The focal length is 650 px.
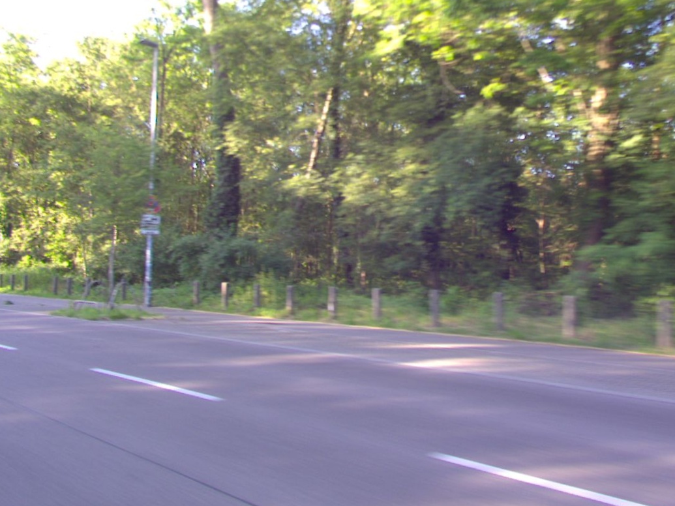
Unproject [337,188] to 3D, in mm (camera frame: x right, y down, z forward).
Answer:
(51, -2453, 25620)

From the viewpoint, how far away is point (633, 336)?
11447 mm

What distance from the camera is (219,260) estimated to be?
2296 centimetres

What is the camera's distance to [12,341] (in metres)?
12.9

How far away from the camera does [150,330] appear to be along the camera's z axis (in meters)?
14.6

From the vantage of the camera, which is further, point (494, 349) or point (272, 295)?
point (272, 295)

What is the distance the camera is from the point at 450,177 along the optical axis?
1737 cm

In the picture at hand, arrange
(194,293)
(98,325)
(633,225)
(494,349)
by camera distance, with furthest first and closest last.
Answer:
(194,293)
(98,325)
(633,225)
(494,349)

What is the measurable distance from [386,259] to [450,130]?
5347 millimetres

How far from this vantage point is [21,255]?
47.1 meters

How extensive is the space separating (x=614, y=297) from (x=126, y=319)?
12.4 m

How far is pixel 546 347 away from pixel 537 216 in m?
8.28

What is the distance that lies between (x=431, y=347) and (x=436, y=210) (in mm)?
7145

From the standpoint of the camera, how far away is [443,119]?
21361mm

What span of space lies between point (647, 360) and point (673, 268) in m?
5.07

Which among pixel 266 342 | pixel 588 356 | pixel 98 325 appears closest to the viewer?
pixel 588 356

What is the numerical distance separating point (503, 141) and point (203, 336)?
9613 mm

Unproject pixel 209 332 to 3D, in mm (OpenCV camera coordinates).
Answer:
(-2695, 1636, 14317)

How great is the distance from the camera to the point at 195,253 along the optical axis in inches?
1013

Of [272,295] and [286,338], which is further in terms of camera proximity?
[272,295]

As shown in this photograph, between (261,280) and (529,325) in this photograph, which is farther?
(261,280)

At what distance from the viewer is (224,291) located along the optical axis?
2348cm

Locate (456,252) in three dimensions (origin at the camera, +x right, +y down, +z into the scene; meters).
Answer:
(3.94, 0.00, 21.15)
